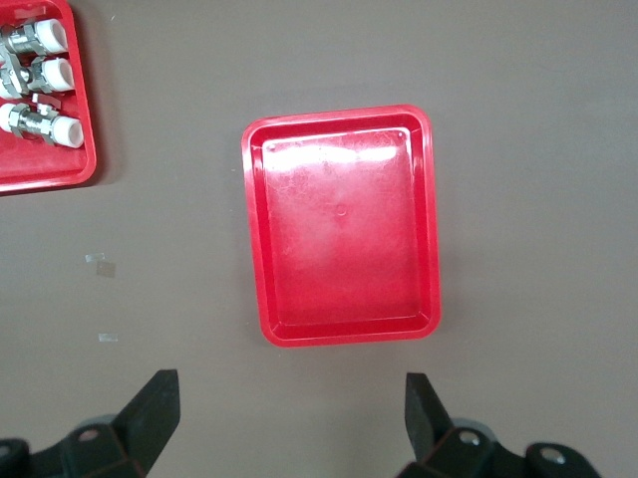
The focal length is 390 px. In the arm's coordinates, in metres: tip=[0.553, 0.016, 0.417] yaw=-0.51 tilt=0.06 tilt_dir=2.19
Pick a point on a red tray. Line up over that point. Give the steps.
Red tray: at (339, 224)
Going straight down, the gripper lands at: (328, 255)
Gap right in the image ≈ 0.018 m
Gap up in the image ≈ 0.046 m
Image right, in the arm's axes = (cos(yaw), sin(yaw)) = (cos(-0.51), sin(-0.51)) = (0.873, -0.488)
Image up, in the arm's axes = (-sin(yaw), cos(yaw)) = (0.488, 0.873)
Move = gap right * image right + gap up * image up = 0.018 * (0.873, -0.488) + 0.046 * (0.488, 0.873) = (0.038, 0.031) m
Goal = tip + move = (0.553, 0.016) + (0.038, 0.031) = (0.591, 0.047) m
Distance to move = sqrt(0.038^2 + 0.031^2) = 0.049 m
Lined up to begin with (within 0.02 m)? 0.049 >= 0.02, so no
